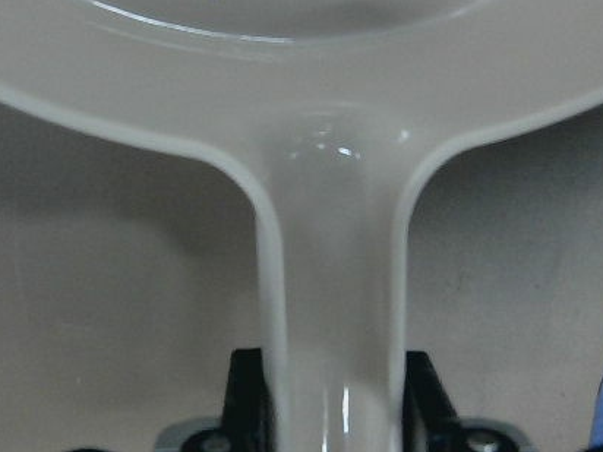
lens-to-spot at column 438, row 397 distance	13.1 centimetres
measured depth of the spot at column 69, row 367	21.9 centimetres
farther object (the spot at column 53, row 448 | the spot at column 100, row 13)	the spot at column 53, row 448
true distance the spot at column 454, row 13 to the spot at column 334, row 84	4.6 centimetres
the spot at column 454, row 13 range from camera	19.7 centimetres
